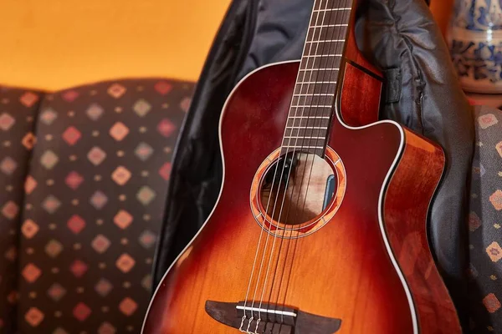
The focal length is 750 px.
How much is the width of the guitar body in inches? 14.4 inches
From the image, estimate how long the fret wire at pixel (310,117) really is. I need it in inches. 2.2 inches
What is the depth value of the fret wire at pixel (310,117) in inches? 40.6 inches
